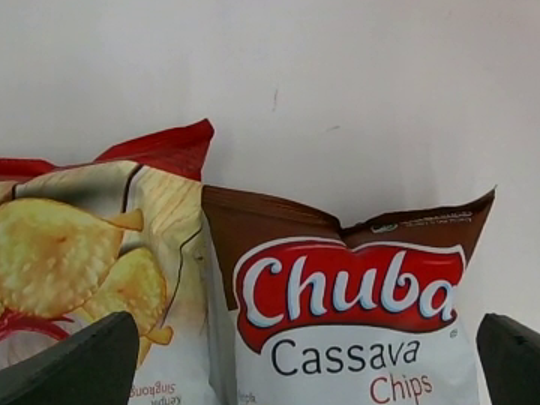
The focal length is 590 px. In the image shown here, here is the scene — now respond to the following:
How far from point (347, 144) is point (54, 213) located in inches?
7.92

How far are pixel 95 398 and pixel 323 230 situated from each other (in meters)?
0.214

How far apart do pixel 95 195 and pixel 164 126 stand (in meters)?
0.110

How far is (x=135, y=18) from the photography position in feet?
1.389

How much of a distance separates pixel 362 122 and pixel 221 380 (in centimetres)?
20.1

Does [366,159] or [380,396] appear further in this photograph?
[366,159]

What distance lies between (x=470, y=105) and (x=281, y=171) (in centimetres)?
15.1

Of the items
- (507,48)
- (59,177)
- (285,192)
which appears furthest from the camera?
(507,48)

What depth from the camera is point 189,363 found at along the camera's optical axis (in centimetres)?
31.5

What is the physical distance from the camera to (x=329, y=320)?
0.959ft

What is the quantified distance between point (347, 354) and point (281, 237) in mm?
73

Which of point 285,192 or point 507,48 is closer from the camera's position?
point 285,192

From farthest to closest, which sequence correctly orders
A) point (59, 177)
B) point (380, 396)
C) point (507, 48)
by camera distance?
point (507, 48) > point (59, 177) > point (380, 396)

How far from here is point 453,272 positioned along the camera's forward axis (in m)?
0.307

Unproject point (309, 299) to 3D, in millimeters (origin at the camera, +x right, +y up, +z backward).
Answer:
(21, -50, -298)

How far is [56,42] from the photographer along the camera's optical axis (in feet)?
1.356

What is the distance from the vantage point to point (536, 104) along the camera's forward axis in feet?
1.422

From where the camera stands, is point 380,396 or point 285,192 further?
point 285,192

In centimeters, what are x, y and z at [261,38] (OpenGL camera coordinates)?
(-0.5, 11.6, -42.8)

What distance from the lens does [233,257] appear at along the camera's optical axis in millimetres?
322

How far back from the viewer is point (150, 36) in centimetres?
42.1

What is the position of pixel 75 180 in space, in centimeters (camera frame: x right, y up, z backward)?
(-9.8, 1.0, -30.8)

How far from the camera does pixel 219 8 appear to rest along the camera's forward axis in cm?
43.1
